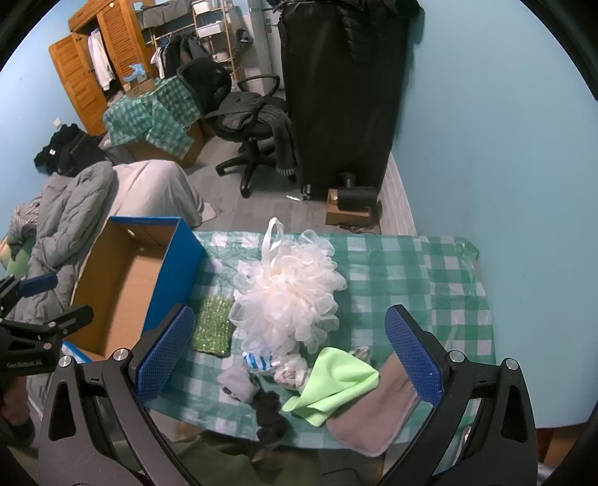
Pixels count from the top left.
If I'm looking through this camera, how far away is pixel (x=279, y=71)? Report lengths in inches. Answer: 83 inches
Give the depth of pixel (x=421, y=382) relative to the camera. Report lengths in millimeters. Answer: 66 millimeters
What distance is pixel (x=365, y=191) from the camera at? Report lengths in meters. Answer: 1.10 meters
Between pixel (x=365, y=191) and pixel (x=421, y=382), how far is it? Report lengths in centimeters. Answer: 113 centimeters
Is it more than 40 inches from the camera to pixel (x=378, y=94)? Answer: nope
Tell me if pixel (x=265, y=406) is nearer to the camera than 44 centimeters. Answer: yep
